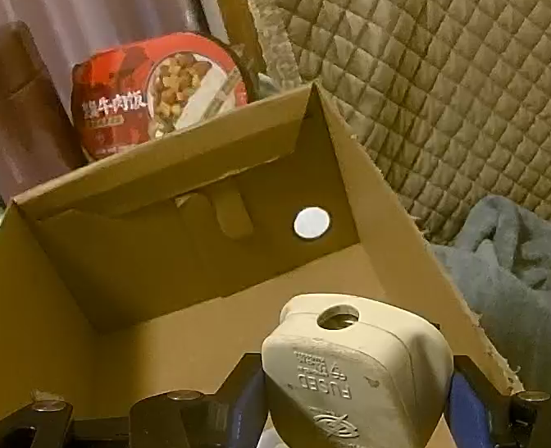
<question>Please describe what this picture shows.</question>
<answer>A gripper holds a white electrical plug over an open cardboard box, with a red food package, a beige padded cover and a blue-grey cloth in the background.</answer>
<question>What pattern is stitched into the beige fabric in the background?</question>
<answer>A quilted diamond pattern</answer>
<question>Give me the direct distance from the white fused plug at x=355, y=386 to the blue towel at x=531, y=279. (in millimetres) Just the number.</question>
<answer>605</answer>
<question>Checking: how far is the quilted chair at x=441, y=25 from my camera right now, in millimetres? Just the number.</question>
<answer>653</answer>
